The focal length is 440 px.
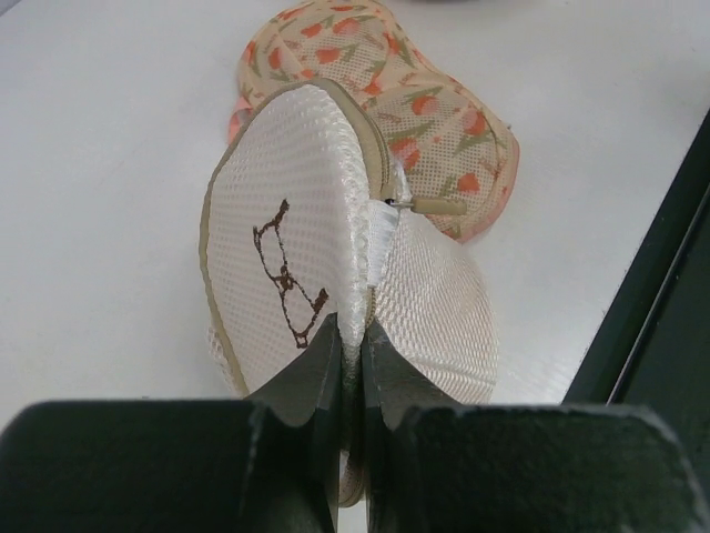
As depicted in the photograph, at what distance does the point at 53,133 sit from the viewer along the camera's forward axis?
0.429m

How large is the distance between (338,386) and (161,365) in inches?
11.76

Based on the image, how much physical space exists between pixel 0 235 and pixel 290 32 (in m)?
0.326

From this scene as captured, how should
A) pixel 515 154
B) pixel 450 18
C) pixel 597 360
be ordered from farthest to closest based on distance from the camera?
pixel 450 18 → pixel 515 154 → pixel 597 360

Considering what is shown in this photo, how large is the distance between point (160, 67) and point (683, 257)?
54.2 cm

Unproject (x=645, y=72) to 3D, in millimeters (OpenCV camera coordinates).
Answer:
(300, -209, 449)

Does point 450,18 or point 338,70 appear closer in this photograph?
point 338,70

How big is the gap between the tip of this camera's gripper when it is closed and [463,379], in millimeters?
86

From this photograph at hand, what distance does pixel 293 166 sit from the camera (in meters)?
0.151

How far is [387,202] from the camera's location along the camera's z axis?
0.126 meters

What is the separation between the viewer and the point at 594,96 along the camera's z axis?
17.27 inches

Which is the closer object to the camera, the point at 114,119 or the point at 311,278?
the point at 311,278

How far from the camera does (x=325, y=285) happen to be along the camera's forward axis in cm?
13.4

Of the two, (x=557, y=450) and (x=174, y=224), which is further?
(x=174, y=224)

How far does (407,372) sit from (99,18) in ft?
1.907

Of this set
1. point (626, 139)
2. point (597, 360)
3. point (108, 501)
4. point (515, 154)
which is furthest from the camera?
point (626, 139)

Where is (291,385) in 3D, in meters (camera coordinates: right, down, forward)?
(-0.013, 0.022, 0.087)

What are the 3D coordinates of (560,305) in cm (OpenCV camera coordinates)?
(17.0, 2.7, 36.3)

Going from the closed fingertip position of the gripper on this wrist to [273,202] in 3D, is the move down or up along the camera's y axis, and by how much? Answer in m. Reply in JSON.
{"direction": "up", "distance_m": 0.044}

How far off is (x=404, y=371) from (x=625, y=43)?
53.3 cm

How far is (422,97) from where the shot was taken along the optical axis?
37.6 centimetres

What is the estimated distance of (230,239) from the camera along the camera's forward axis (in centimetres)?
21.1

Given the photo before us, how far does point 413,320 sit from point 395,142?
224 mm

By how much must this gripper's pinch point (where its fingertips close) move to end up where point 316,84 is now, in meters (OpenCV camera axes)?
(-0.013, -0.084, 0.006)

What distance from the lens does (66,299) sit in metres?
0.369

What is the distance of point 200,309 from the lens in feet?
1.197

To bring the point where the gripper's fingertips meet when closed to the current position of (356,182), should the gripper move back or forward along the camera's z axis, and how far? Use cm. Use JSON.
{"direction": "back", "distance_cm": 2.6}
